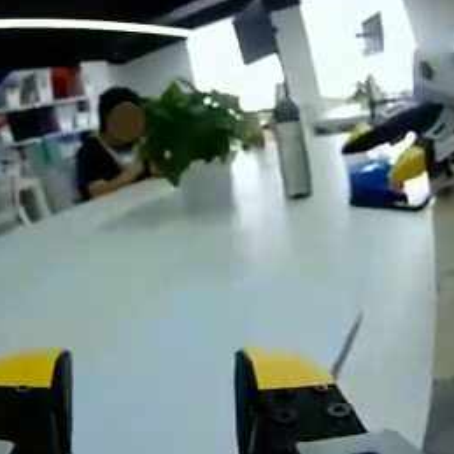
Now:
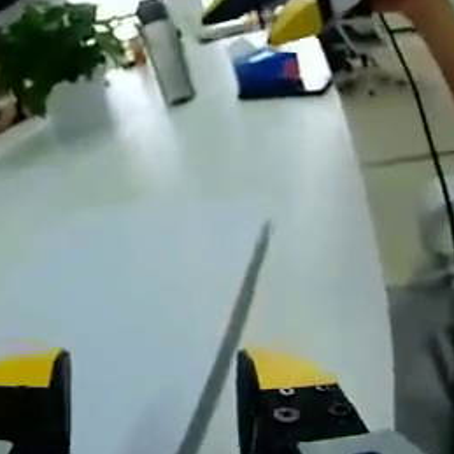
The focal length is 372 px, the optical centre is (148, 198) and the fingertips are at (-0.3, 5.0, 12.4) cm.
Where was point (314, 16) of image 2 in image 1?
[421, 163]
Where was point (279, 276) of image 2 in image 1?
[357, 365]
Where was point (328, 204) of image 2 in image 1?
[405, 308]
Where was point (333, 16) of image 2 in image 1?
[435, 161]
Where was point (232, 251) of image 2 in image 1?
[329, 332]
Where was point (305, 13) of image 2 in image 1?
[415, 160]
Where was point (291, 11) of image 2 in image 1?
[405, 158]
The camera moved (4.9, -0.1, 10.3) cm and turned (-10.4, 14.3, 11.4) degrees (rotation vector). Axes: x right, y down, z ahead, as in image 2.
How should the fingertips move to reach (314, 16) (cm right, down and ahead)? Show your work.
Match in image 1: (421, 163)
Lens distortion: too large to triangulate
Depth by eye ~ 22.4 cm
Right of the camera ~ 11.9 cm
Down from the camera ~ -13.0 cm
From the fingertips = (right, down, depth) - fingertips = (11.9, -13.0, 22.4) - (-0.3, 5.0, 12.4) = (12.2, -18.0, 10.0) cm
Is that point where the fingertips would close? no
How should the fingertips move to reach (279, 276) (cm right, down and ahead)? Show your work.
Match in image 1: (357, 365)
Lens distortion: too large to triangulate
Depth by eye ~ 23.9 cm
Right of the camera ~ 8.9 cm
Down from the camera ~ 5.3 cm
From the fingertips = (right, down, depth) - fingertips = (8.9, 5.3, 23.9) - (-0.3, 5.0, 12.4) = (9.2, 0.3, 11.5) cm
Is that point where the fingertips would close? no
